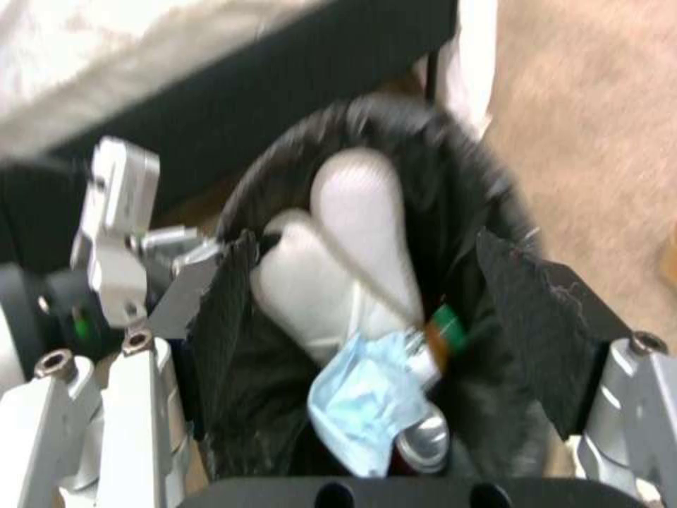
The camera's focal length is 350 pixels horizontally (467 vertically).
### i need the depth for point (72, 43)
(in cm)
around 40.0 cm

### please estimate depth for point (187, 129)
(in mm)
around 545 mm

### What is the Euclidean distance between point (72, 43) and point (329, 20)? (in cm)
around 34.4 cm

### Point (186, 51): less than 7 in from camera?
no

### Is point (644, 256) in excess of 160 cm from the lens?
no

